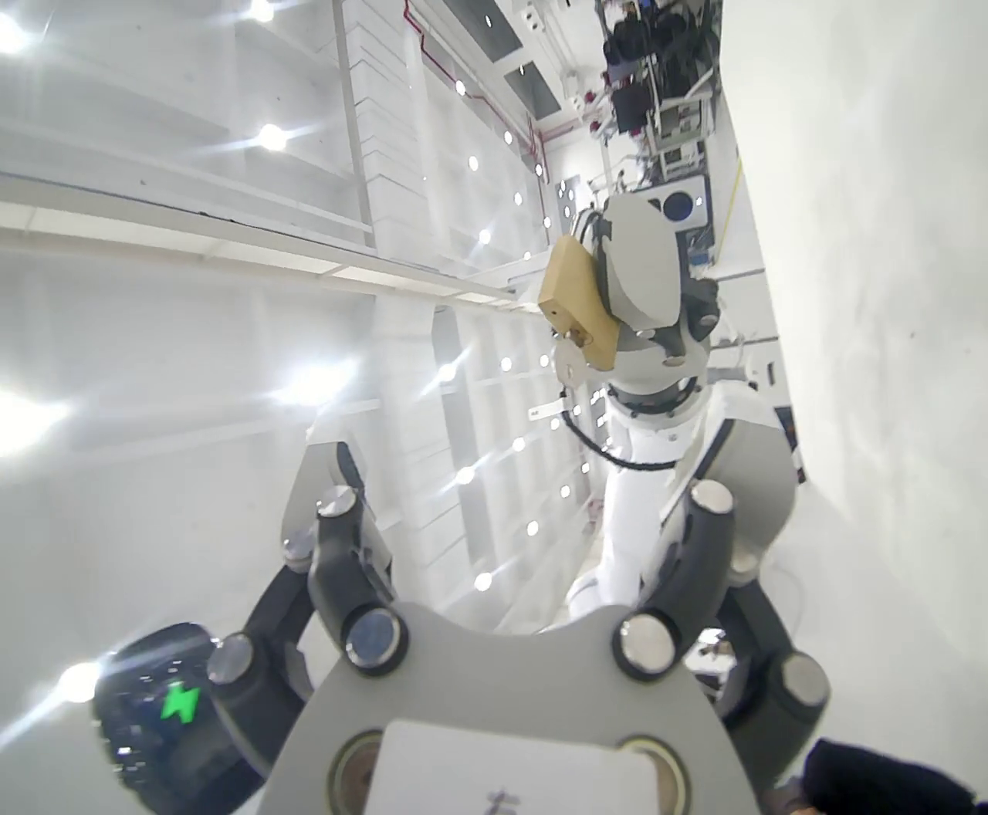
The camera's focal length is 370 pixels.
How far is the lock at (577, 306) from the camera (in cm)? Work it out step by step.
True size: about 2.4 cm
Endpoints: (546, 319), (601, 297)
Apparent size = sqrt((601 - 546)^2 + (319 - 297)^2) = 59 px
Distance from the camera = focal length * true size / apparent size = 370 * 2.4 / 59 = 15.1 cm
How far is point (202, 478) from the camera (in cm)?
250.9
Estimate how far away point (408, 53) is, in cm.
418.0
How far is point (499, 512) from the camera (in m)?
5.18
